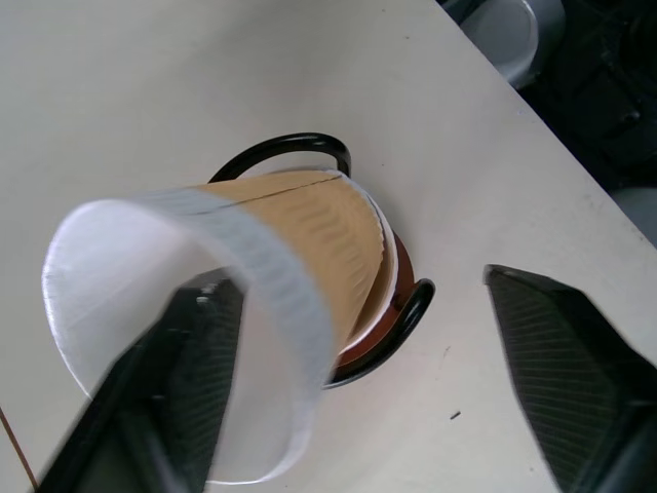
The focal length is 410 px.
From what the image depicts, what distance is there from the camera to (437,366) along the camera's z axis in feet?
0.776

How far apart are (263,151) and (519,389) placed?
10.6 cm

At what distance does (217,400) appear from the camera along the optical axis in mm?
78

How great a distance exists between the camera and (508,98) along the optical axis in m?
0.267

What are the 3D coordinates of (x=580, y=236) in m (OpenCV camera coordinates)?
(0.156, -0.007, 0.248)

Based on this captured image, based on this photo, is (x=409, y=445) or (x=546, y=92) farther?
(x=546, y=92)

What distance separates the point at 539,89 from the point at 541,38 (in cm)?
5.0

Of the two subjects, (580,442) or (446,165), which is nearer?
(580,442)

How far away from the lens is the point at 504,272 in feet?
0.318

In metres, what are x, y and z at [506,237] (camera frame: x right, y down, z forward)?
(0.110, -0.006, 0.249)

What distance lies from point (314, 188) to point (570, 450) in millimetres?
111

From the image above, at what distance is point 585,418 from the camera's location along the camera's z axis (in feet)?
0.215

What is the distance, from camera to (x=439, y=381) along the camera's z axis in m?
0.235

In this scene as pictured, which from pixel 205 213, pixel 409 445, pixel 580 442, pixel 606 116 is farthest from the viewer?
pixel 606 116

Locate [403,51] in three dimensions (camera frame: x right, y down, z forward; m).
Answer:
(0.052, -0.134, 0.276)

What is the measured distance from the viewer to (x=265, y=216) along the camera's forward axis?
0.339 feet

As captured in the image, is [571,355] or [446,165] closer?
[571,355]

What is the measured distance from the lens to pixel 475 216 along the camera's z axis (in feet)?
0.828

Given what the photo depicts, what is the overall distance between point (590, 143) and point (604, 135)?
0.016m

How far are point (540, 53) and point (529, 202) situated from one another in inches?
8.16

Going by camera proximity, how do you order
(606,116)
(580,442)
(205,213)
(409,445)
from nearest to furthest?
1. (580,442)
2. (205,213)
3. (409,445)
4. (606,116)

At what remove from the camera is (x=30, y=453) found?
0.796 ft
